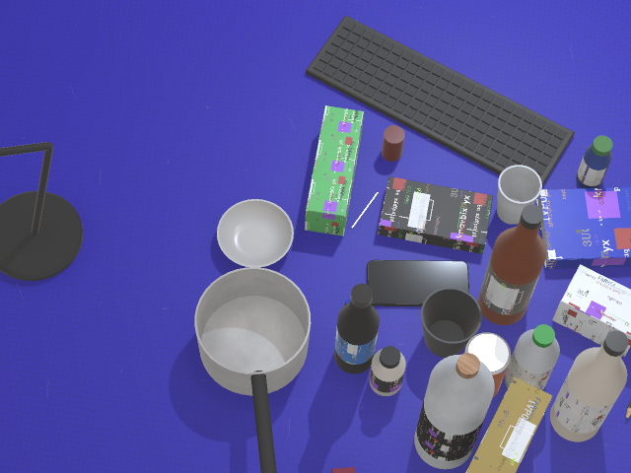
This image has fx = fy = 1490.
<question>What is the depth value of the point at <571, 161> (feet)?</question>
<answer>The point at <571, 161> sits about 7.9 feet away.</answer>
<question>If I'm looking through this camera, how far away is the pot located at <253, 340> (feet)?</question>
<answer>Roughly 7.4 feet from the viewpoint.</answer>
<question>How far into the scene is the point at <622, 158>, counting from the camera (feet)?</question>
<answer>About 7.9 feet from the camera.</answer>
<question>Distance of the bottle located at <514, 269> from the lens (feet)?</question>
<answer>Its depth is about 6.9 feet.</answer>
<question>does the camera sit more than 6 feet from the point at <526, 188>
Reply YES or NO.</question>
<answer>YES</answer>
